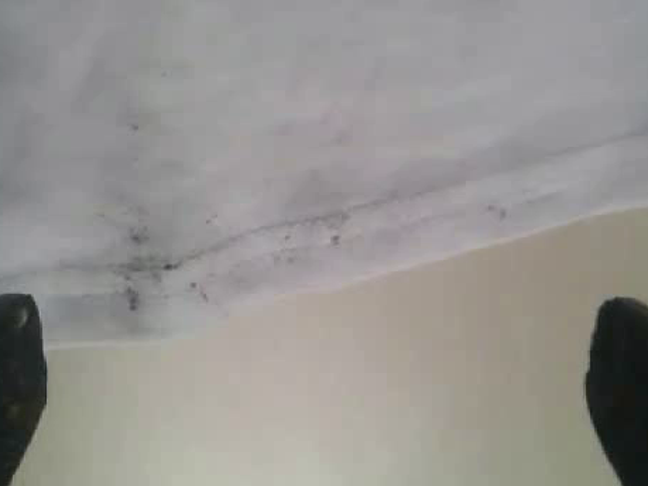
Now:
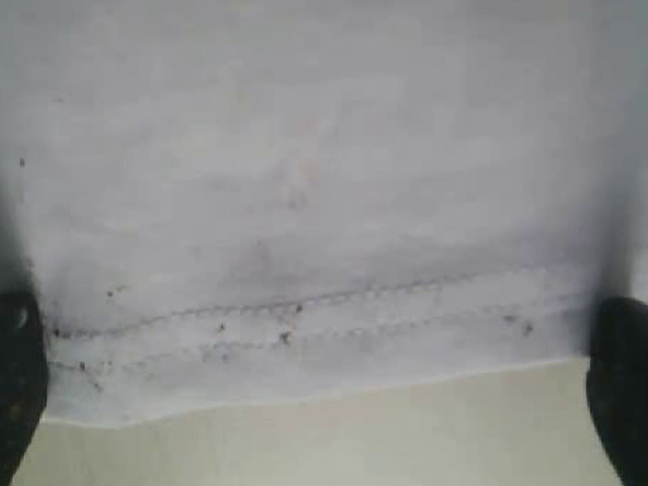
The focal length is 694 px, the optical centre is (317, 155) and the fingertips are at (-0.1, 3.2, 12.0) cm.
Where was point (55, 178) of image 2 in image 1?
[162, 137]
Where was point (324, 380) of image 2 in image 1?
[362, 268]
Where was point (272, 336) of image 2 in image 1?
[325, 240]
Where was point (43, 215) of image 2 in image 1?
[153, 168]
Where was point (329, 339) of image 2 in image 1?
[366, 238]
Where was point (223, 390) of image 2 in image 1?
[289, 284]
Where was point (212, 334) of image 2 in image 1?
[280, 243]
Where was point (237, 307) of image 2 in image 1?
[299, 221]
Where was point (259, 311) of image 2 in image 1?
[315, 222]
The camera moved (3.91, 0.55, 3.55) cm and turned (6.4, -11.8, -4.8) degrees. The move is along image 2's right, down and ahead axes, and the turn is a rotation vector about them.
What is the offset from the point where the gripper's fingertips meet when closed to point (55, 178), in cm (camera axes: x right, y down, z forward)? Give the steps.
In image 1: (162, 137)
Lens distortion: small
With the camera's turn undone = (162, 137) rotated by (-6.4, 11.8, 4.8) degrees = (306, 208)
Shift in x = 306 - 55 = 251 px
Pixels from centre = 306 - 317 = -11 px
Depth = (focal length · move right - pixels from centre · move ahead) / shift = (694 · 3.91 - (-11) · 3.55) / 251 = (2713.54 - (-39.05)) / 251 = 2752.59 / 251 = 11.0 cm
Right of the camera = (x - centre x) · depth / focal length = (55 - 317) · 11.0 / 694 = -4.2 cm
Down from the camera = (y - centre y) · depth / focal length = (178 - 155) · 11.0 / 694 = 0.4 cm
From the fingertips = (right, down, depth) - fingertips = (-4.2, 0.4, 11.0) - (-0.1, 3.2, 12.0) = (-4.1, -2.8, -1.0) cm
If I closed now, would that point be between the fingertips? no
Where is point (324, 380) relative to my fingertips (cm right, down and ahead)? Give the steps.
In image 1: (362, 268)
Lens distortion: small
With the camera's turn undone = (362, 268) rotated by (-6.4, 11.8, 4.8) degrees = (499, 365)
Shift in x = 499 - 324 = 175 px
Pixels from centre = 499 - 317 = 182 px
Depth = (focal length · move right - pixels from centre · move ahead) / shift = (694 · 3.91 - 182 · 3.55) / 175 = (2713.54 - 646.1) / 175 = 2067.44 / 175 = 11.8 cm
Right of the camera = (x - centre x) · depth / focal length = (324 - 317) · 11.8 / 694 = 0.1 cm
Down from the camera = (y - centre y) · depth / focal length = (380 - 155) · 11.8 / 694 = 3.8 cm
From the fingertips = (right, down, depth) - fingertips = (0.1, 3.8, 11.8) - (-0.1, 3.2, 12.0) = (0.2, 0.6, -0.2) cm
If I closed now, would that point be between the fingertips? yes
